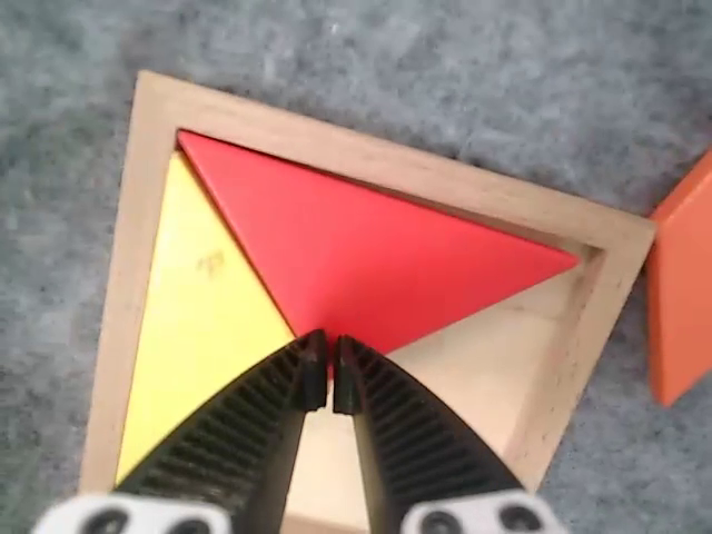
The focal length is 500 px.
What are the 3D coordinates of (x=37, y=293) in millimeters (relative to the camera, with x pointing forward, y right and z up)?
(134, -82, -8)

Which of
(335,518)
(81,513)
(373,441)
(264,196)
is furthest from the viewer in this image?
(335,518)

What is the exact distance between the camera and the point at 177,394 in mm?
128

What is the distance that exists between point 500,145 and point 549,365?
58 mm

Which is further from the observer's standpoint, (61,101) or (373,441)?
(61,101)

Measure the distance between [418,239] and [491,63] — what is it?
1.74 inches

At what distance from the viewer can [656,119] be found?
0.12 m

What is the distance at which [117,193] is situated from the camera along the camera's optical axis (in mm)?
126

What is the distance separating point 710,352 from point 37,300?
17.6cm

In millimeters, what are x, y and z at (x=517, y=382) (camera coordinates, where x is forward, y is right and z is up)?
(138, 46, -33)

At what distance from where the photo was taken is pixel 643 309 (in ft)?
0.44

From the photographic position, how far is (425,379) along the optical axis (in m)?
0.14

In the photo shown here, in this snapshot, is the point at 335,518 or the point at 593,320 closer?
the point at 593,320

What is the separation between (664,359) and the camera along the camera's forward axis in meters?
0.13

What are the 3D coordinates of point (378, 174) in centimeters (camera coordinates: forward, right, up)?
(11.4, 0.6, 2.0)

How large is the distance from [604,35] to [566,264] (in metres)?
0.05

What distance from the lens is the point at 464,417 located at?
0.14m

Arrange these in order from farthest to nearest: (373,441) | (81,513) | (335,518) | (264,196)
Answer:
(335,518), (264,196), (373,441), (81,513)

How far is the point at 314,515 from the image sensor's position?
0.485ft

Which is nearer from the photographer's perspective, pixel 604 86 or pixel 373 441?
pixel 373 441

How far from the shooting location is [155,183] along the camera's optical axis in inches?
4.49

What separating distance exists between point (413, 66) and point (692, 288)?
0.290ft

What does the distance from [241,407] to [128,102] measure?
0.249 feet
